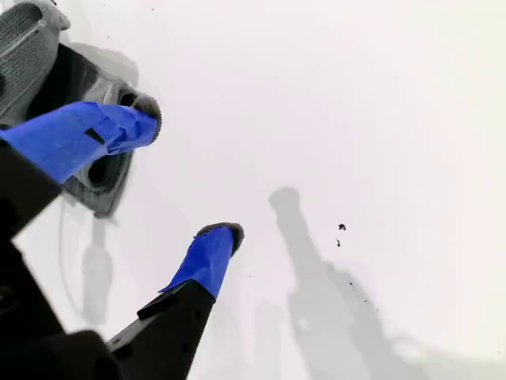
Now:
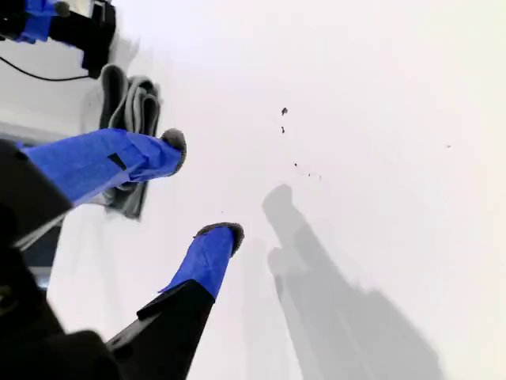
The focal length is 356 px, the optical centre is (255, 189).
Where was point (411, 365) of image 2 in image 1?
out of view
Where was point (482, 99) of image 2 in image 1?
out of view
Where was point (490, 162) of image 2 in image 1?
out of view
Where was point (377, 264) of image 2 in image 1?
out of view
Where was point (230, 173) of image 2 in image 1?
[275, 254]
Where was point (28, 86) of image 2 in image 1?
out of view
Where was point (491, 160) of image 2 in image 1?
out of view
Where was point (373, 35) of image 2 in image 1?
[452, 233]
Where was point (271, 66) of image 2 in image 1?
[340, 186]
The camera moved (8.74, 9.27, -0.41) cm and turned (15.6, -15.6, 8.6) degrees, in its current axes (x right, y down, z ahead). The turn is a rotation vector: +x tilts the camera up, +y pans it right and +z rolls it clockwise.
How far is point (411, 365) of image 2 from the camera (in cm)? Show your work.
Match in image 1: out of view, so can't triangulate
Estimated depth: about 9.8 cm
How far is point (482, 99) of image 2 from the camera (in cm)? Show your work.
Match in image 1: out of view, so can't triangulate
Estimated depth: about 9.1 cm
